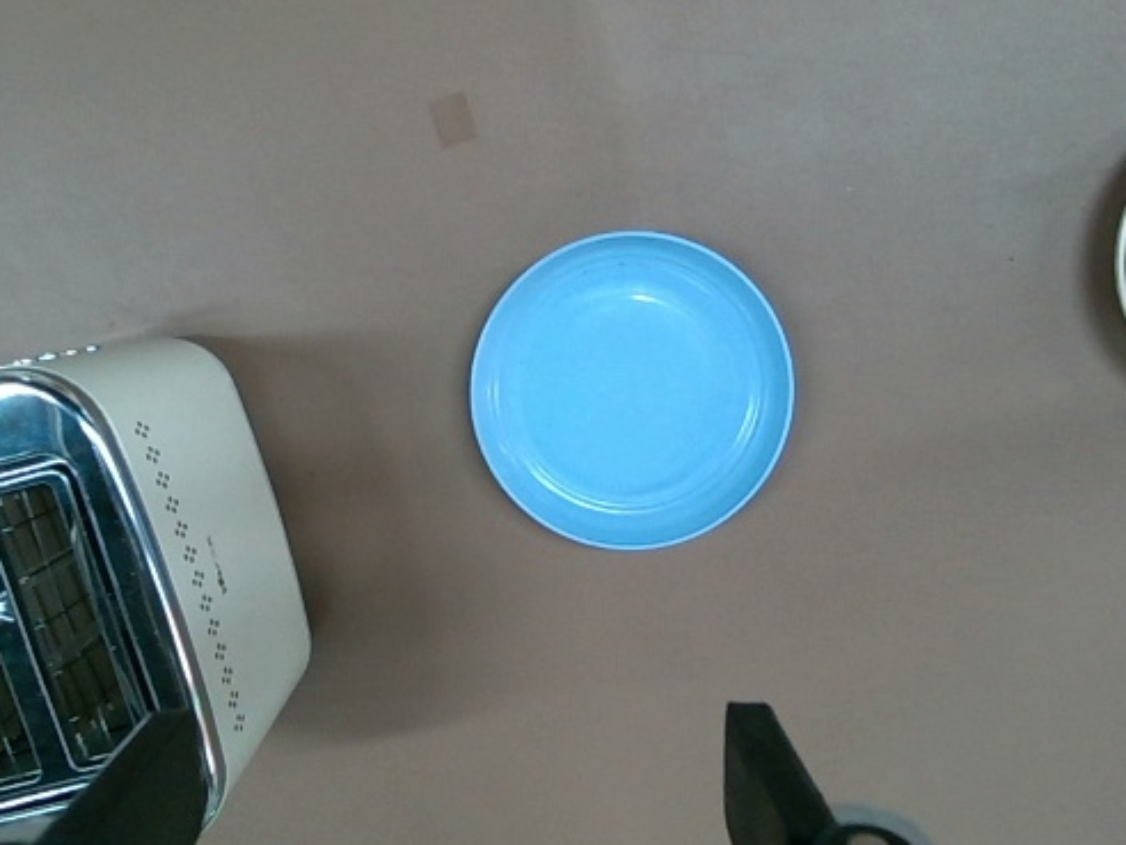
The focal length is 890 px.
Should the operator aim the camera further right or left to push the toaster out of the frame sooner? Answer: right
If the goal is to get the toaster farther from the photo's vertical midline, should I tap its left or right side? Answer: right
